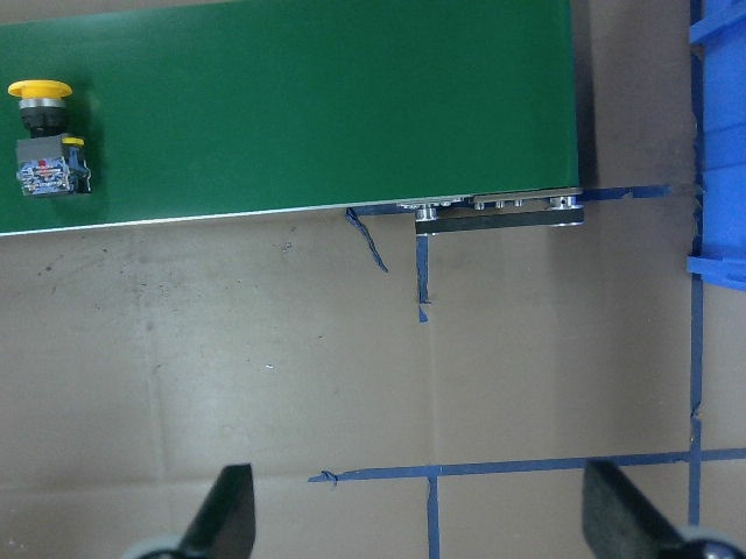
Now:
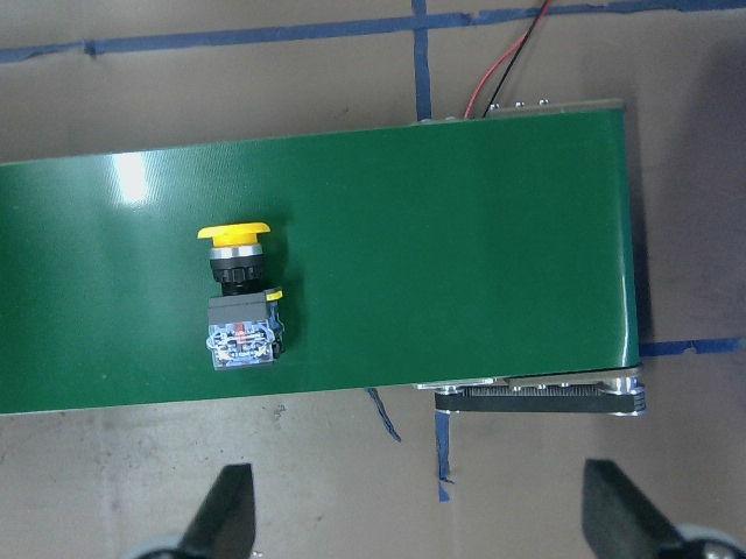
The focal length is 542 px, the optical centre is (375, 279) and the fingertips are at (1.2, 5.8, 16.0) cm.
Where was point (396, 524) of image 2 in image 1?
[384, 341]
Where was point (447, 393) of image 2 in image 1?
[425, 219]
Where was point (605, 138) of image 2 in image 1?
out of view
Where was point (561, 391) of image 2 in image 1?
[516, 209]
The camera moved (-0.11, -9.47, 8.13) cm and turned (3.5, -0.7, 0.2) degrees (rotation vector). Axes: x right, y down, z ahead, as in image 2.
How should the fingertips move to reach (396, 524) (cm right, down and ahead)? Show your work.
In image 1: (384, 341)
Lens distortion: small
With the camera's turn undone = (384, 341) rotated by (-3.5, 0.7, -0.2) degrees = (391, 375)
Shift in y = 375 - 524 = -149 px
Pixels from centre = 375 - 279 = 96 px
Depth = (focal length · move down - pixels from centre · move ahead) / shift = (542 · (-9.47) - 96 · 8.13) / (-149) = (-5132.74 - 780.48) / (-149) = -5913.22 / (-149) = 39.7 cm
Right of the camera = (x - centre x) · depth / focal length = (396 - 375) · 39.7 / 542 = 1.5 cm
Down from the camera = (y - centre y) · depth / focal length = (524 - 279) · 39.7 / 542 = 17.9 cm
From the fingertips = (right, down, depth) - fingertips = (1.5, 17.9, 39.7) - (1.2, 5.8, 16.0) = (0.3, 12.1, 23.7) cm
Between the fingers? no
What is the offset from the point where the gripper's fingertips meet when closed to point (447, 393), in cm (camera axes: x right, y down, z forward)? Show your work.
In image 1: (425, 219)
Lens distortion: small
With the camera's turn undone = (425, 219) rotated by (-3.5, 0.7, -0.2) degrees = (431, 252)
Shift in y = 252 - 393 = -141 px
Pixels from centre = 252 - 279 = -27 px
Depth = (focal length · move down - pixels from centre · move ahead) / shift = (542 · (-9.47) - (-27) · 8.13) / (-141) = (-5132.74 - (-219.51)) / (-141) = -4913.23 / (-141) = 34.8 cm
Right of the camera = (x - centre x) · depth / focal length = (447 - 375) · 34.8 / 542 = 4.6 cm
Down from the camera = (y - centre y) · depth / focal length = (393 - 279) · 34.8 / 542 = 7.3 cm
From the fingertips = (right, down, depth) - fingertips = (4.6, 7.3, 34.8) - (1.2, 5.8, 16.0) = (3.4, 1.5, 18.8) cm
Between the fingers? no
